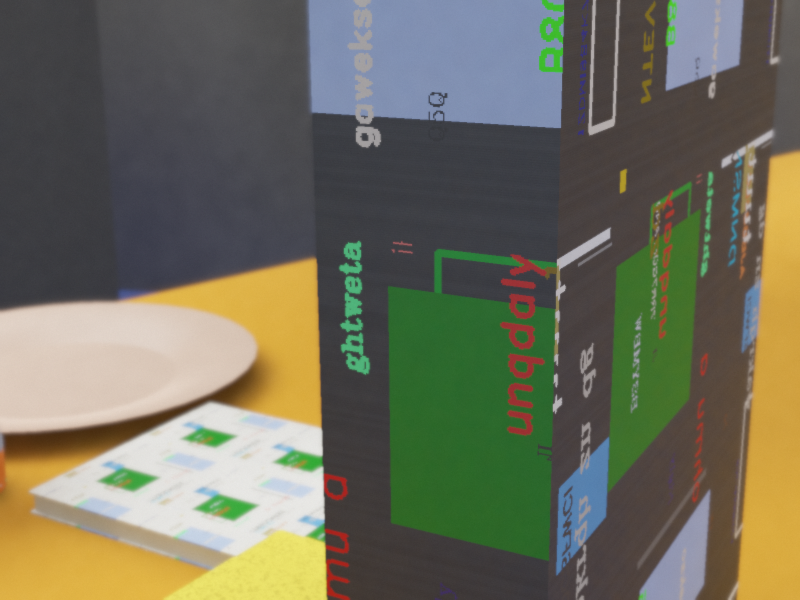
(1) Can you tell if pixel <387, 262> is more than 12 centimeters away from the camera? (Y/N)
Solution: Y
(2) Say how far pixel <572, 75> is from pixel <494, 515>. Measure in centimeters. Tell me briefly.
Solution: That's roughly 10.2 centimeters.
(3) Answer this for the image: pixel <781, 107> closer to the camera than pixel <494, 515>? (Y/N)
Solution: N
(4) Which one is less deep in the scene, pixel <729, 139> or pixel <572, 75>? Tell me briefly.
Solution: Pixel <572, 75> is closest.
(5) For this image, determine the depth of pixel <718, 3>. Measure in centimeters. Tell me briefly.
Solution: It's about 34.5 centimeters away.
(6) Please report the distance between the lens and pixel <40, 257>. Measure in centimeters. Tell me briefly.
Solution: Around 225.8 centimeters.
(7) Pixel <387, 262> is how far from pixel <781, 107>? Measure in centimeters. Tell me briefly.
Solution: It's about 279.0 centimeters.
